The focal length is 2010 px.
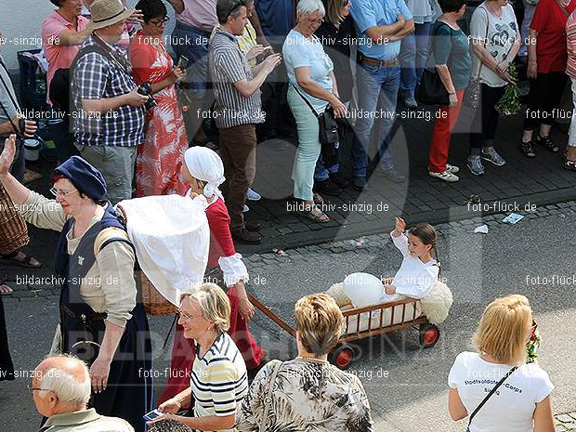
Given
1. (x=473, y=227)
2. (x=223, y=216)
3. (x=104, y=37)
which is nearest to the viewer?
(x=223, y=216)

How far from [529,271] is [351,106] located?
3968 millimetres

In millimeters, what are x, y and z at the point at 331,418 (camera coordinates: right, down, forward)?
(201, 943, 9369)

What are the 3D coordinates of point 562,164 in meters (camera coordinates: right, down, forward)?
(3.15, -0.59, 23.14)

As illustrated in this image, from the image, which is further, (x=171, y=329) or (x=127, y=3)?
(x=127, y=3)

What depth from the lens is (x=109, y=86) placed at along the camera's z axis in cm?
1657

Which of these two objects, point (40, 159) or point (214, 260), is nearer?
point (214, 260)

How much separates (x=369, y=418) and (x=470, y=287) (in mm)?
8277

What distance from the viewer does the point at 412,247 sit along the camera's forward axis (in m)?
15.3

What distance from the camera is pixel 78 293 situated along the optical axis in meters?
11.5

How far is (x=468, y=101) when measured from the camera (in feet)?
73.7

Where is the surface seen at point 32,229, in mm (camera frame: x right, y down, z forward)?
(-2356, 120, 18517)

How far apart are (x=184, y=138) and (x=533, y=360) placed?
743 cm

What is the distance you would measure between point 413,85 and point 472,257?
649cm

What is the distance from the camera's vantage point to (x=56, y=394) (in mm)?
8955

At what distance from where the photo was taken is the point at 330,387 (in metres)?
9.38

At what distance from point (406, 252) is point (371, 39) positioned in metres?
5.49

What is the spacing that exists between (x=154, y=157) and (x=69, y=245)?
675 centimetres

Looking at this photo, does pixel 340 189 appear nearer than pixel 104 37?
No

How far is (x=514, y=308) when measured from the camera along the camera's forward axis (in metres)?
10.3

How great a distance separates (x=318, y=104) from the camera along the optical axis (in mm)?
19268

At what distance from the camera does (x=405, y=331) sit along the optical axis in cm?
1613

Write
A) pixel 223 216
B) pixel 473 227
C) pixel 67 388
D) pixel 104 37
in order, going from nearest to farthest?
pixel 67 388 → pixel 223 216 → pixel 104 37 → pixel 473 227
